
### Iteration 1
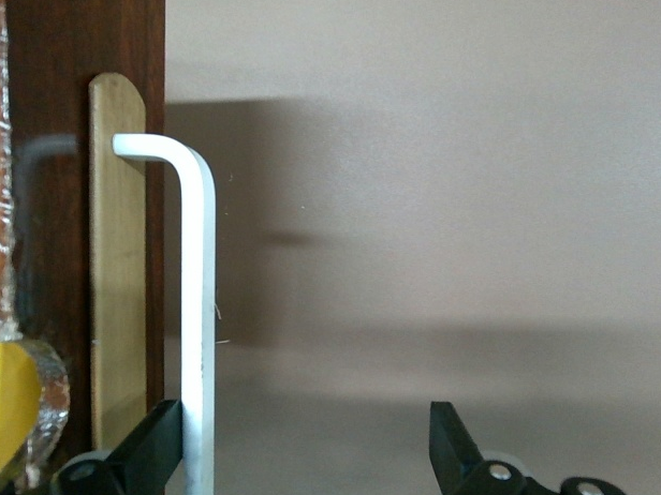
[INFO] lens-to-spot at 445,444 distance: 4.9 inches.
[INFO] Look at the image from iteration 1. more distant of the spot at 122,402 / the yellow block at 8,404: The spot at 122,402.
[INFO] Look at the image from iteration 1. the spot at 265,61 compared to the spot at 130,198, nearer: The spot at 130,198.

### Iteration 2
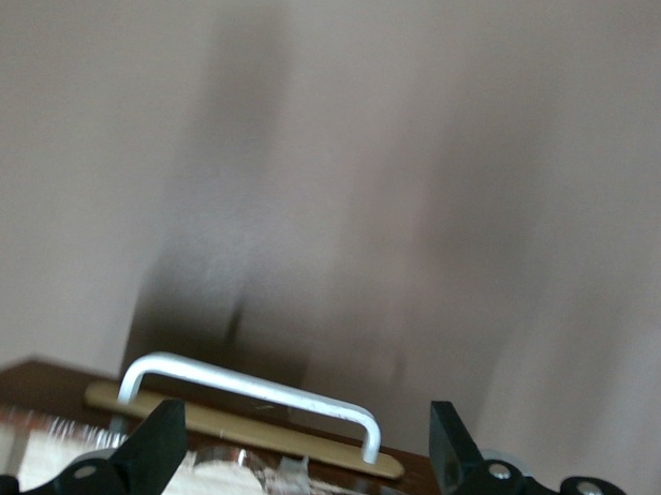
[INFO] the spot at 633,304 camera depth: 16.4 inches.
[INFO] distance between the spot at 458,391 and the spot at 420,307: 3.8 inches.
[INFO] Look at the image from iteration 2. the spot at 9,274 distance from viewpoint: 15.7 inches.
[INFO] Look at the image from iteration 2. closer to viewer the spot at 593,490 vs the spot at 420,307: The spot at 593,490.
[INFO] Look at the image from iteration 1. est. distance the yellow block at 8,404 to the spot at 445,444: 5.2 inches.
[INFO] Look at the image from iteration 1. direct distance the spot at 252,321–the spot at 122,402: 5.7 inches.
